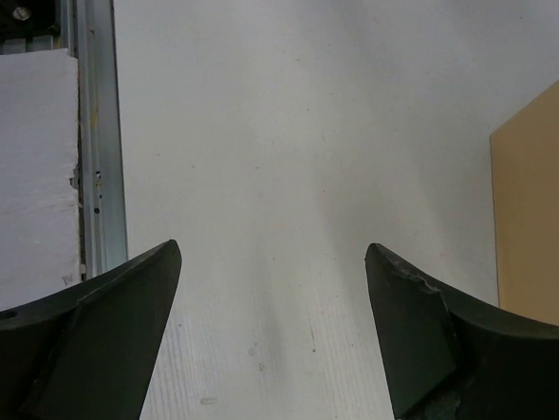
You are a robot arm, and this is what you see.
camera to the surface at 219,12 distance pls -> 44.8 cm.
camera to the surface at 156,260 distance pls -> 12.5 cm.
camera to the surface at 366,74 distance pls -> 42.7 cm.
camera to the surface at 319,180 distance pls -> 38.1 cm.
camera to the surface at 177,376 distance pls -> 31.7 cm.
